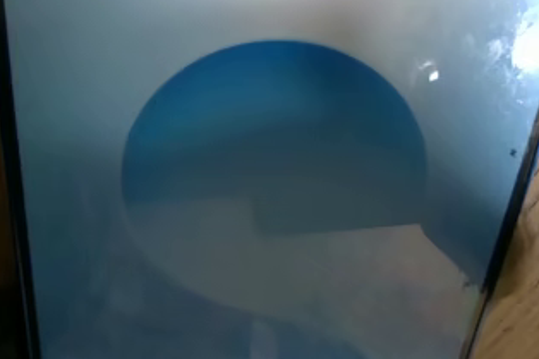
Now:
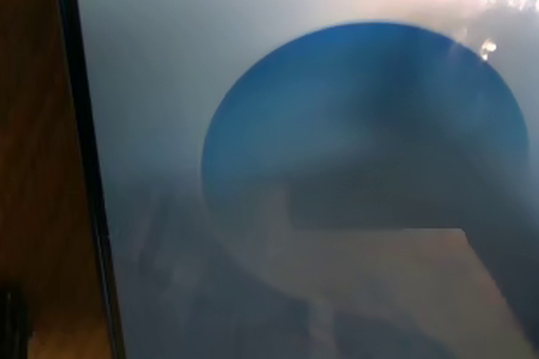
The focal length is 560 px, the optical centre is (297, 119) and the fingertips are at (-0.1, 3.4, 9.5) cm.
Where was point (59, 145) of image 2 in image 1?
out of view
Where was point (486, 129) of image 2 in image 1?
[392, 146]
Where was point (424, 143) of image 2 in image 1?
[334, 156]
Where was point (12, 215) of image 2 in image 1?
out of view
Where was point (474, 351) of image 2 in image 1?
[382, 355]
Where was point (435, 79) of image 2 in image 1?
[343, 97]
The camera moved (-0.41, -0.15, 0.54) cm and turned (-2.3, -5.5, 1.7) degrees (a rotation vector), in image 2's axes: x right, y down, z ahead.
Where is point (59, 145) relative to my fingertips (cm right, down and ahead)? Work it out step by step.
In image 1: out of view, so can't triangulate
Estimated depth ≈ 8.2 cm
Right of the camera = (x - centre x) * depth / focal length = (59 - 297) * 8.2 / 560 = -3.5 cm
Down from the camera = (y - centre y) * depth / focal length = (145 - 119) * 8.2 / 560 = 0.4 cm
From the fingertips = (right, down, depth) - fingertips = (-3.5, 0.4, 8.2) - (-0.1, 3.4, 9.5) = (-3.4, -3.0, -1.3) cm
Would the fingertips close on that exact spot? no
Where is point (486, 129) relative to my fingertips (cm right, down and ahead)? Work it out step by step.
In image 1: (392, 146)
Lens distortion: small
Without the rotation = (392, 146) rotated by (2.3, 5.5, -1.7) degrees = (449, 120)
Shift in x = 449 - 486 = -37 px
Pixels from centre = 449 - 297 = 152 px
Depth = (focal length * move right - pixels from centre * move ahead) / shift = (560 * (-0.41) - 152 * 0.54) / (-37) = (-229.6 - 82.08) / (-37) = -311.68 / (-37) = 8.4 cm
Right of the camera = (x - centre x) * depth / focal length = (486 - 297) * 8.4 / 560 = 2.8 cm
Down from the camera = (y - centre y) * depth / focal length = (129 - 119) * 8.4 / 560 = 0.1 cm
From the fingertips = (right, down, depth) - fingertips = (2.8, 0.1, 8.4) - (-0.1, 3.4, 9.5) = (2.9, -3.3, -1.1) cm
Would the fingertips close on that exact spot? no
